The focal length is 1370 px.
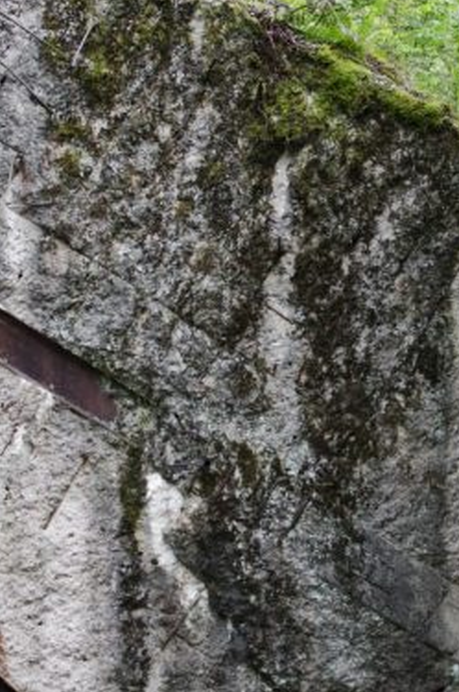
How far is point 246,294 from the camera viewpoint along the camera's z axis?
498cm

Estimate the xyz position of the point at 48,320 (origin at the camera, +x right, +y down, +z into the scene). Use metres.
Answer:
(-0.64, -0.09, 4.84)

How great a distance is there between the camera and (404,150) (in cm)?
506

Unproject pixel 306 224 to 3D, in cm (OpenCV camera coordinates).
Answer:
(28, -45, 502)

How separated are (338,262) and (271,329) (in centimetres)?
35

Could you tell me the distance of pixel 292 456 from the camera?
495cm

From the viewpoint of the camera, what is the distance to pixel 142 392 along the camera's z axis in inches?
193

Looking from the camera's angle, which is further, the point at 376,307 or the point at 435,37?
the point at 435,37

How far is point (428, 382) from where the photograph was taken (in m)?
5.04

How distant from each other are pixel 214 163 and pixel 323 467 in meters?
1.17

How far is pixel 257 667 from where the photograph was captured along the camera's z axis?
486 cm

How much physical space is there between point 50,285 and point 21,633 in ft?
4.01

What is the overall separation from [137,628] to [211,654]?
0.28 meters

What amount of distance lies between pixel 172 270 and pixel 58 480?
0.86 metres

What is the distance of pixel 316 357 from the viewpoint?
499cm

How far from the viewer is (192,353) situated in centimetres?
493

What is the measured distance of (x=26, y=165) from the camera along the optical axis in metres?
4.87

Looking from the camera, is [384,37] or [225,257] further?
[384,37]

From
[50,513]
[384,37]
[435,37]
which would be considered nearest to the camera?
[50,513]

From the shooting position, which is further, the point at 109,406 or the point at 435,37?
the point at 435,37

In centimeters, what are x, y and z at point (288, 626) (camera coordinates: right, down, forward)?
(21, 100, 486)

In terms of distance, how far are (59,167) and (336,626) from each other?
1.91m

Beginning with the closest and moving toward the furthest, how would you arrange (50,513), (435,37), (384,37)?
1. (50,513)
2. (384,37)
3. (435,37)
